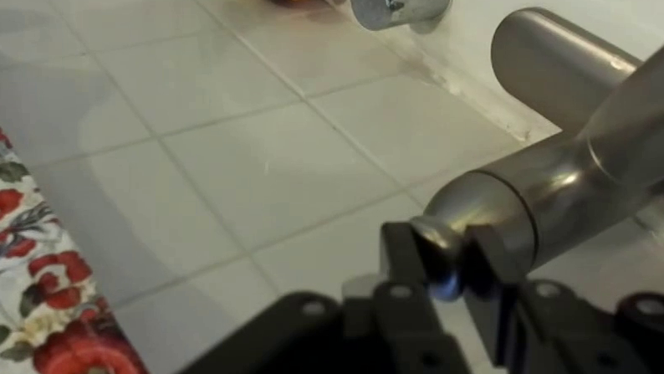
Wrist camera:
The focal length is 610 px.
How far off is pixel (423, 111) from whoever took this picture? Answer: That's 44.5 centimetres.
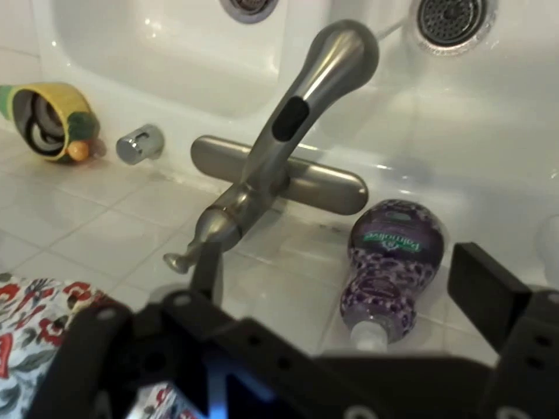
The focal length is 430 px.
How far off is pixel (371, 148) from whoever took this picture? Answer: That's 55.1 centimetres.
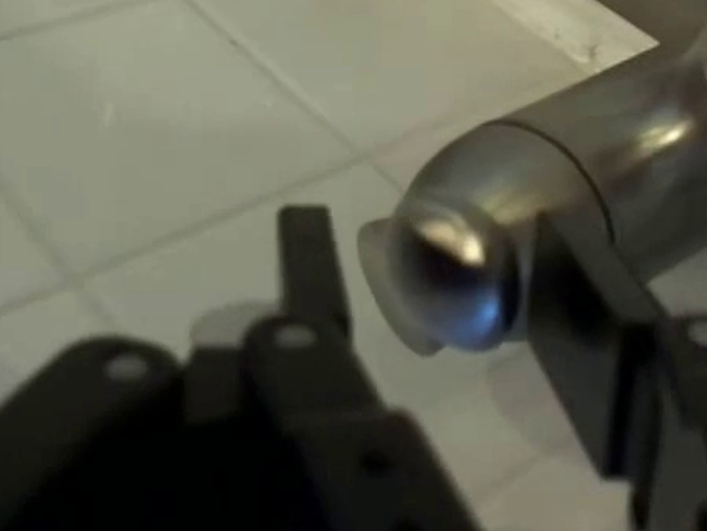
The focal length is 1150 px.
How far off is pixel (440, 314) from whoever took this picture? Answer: That's 25.9 centimetres.
